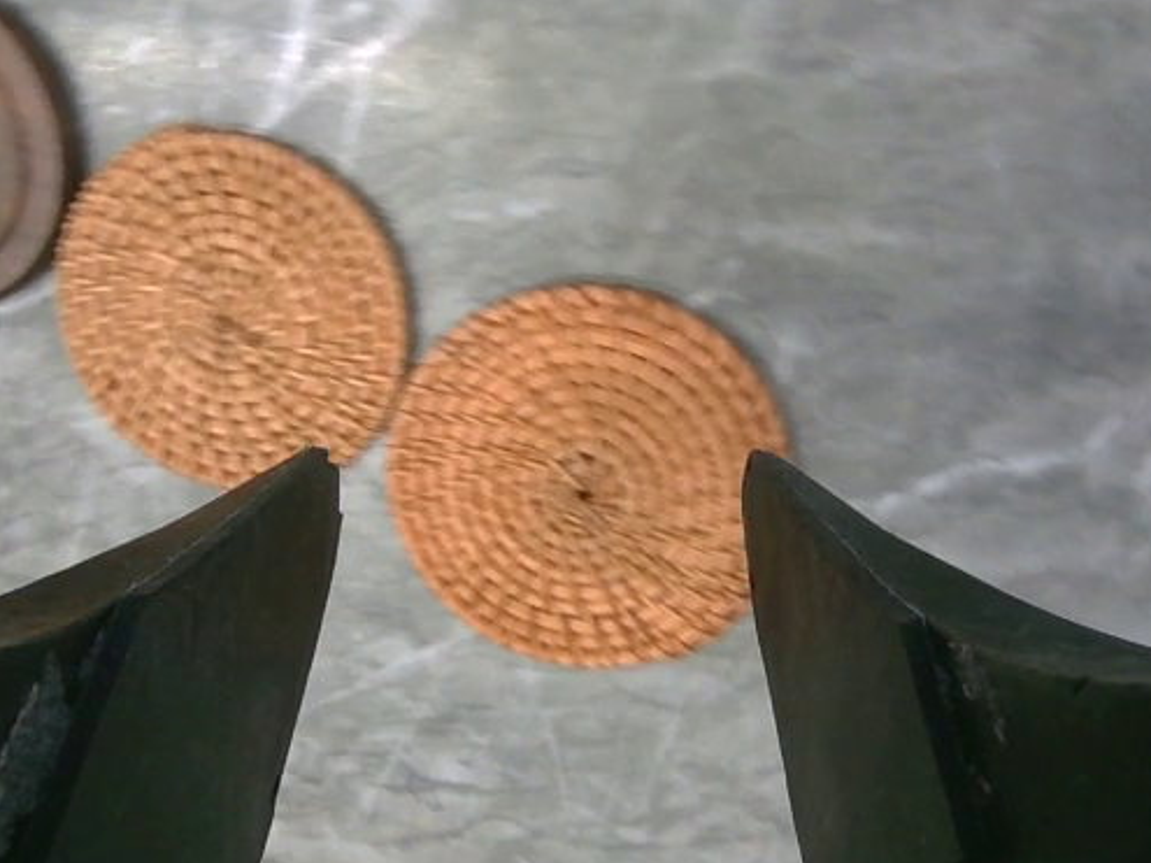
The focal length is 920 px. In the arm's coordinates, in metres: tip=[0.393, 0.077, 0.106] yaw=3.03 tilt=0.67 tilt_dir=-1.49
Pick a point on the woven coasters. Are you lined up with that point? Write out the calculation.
Woven coasters: pixel (231, 305)
Where the gripper would land if lowered straight down: (603, 361)
Error right in the picture ≈ -0.098 m
Error up in the picture ≈ 0.012 m
Picture right, in the arm's axes = (cos(yaw), sin(yaw)) = (cos(3.03), sin(3.03)) = (-0.994, 0.111)
Picture up, in the arm's axes = (-sin(yaw), cos(yaw)) = (-0.111, -0.994)
Move = error right × picture right + error up × picture up = -0.098 × (-0.994, 0.111) + 0.012 × (-0.111, -0.994) = (0.096, -0.023) m
Target = tip + move = (0.393, 0.077) + (0.096, -0.023) = (0.489, 0.054) m
Length of the move = √(0.096² + (-0.023)²) = 0.099 m
Lined up (within 0.02 m)? 0.099 ≥ 0.02, so no
